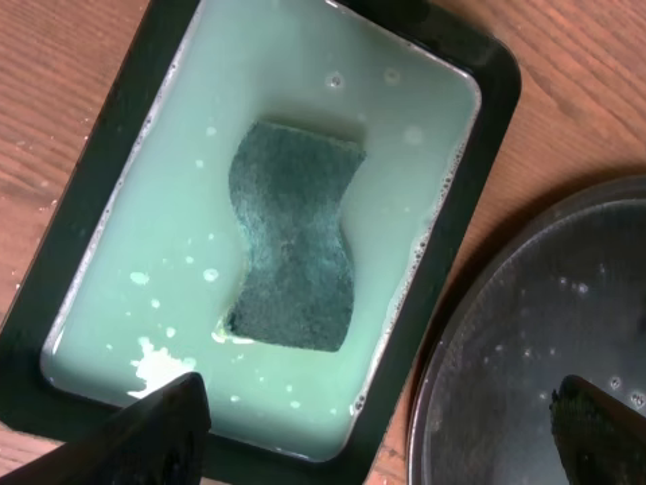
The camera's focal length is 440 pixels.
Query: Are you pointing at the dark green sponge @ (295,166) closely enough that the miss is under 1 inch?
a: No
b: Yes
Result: a
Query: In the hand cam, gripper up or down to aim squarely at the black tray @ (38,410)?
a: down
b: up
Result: a
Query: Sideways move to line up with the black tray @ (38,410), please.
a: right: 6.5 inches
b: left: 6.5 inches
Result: b
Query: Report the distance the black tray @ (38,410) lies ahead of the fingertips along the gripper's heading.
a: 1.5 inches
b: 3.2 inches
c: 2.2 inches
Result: b
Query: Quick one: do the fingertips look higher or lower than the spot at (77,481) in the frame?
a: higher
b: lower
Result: a
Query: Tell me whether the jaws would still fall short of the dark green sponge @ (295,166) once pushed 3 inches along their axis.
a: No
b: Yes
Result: b
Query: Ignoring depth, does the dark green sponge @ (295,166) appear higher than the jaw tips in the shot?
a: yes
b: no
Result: a
